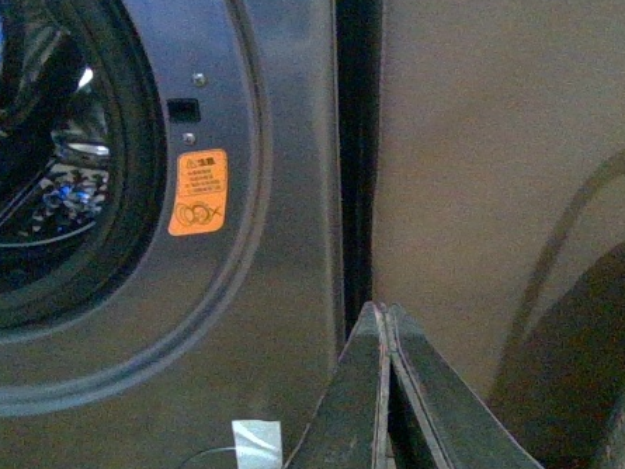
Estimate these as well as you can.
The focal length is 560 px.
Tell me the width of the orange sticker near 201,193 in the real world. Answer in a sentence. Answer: A gripper closing on the orange sticker near 201,193 needs an opening of about 1.2 inches.
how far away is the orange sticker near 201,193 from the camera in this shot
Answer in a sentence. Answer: The distance between the camera and the orange sticker near 201,193 comes out to 14.0 inches.
